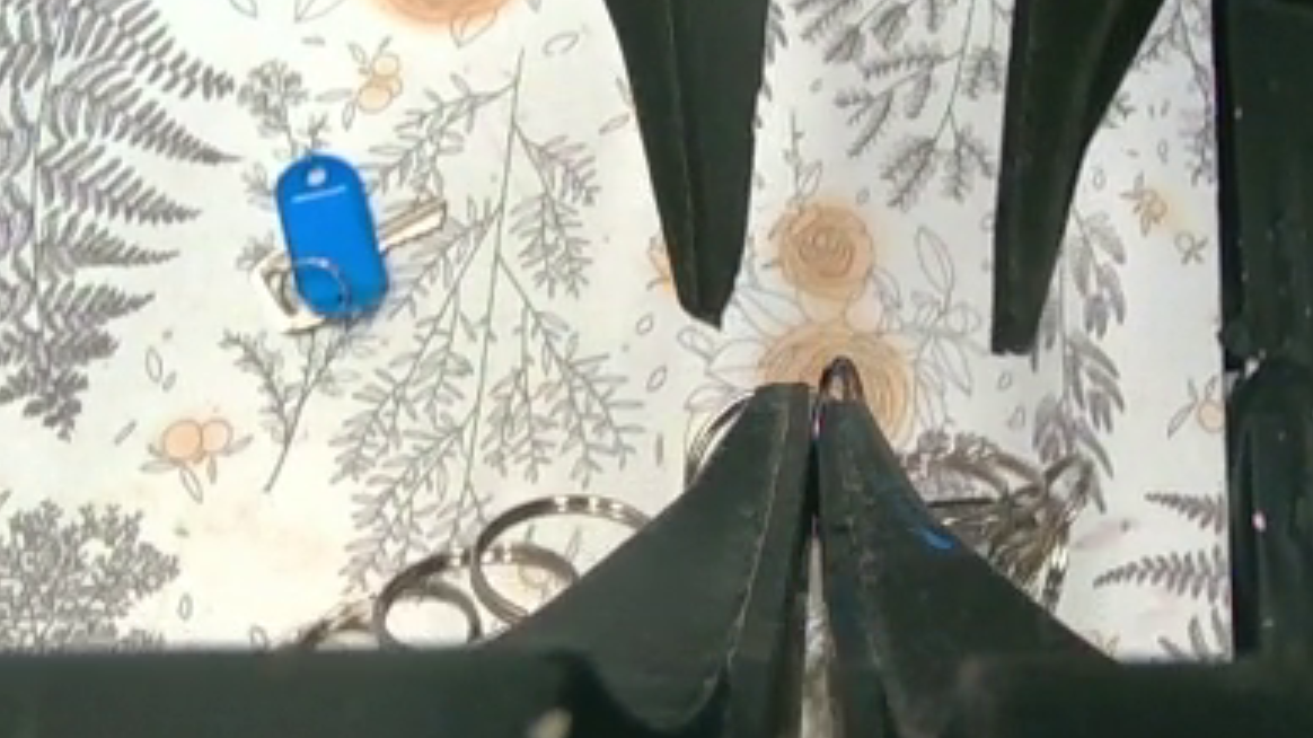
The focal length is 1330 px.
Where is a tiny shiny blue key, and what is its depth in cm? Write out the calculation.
Pixel: (336, 265)
Edge pixels: (285, 245), (374, 226)
Size in pixels = √((374 - 285)² + (245 - 226)²) = 91 px
Actual size ≈ 2.3 cm
Depth = focal length × actual size / size in pixels = 1330 × 2.3 / 91 = 33.6 cm
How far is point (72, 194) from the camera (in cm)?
34.9
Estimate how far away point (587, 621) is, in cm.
8.3
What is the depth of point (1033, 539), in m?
0.345
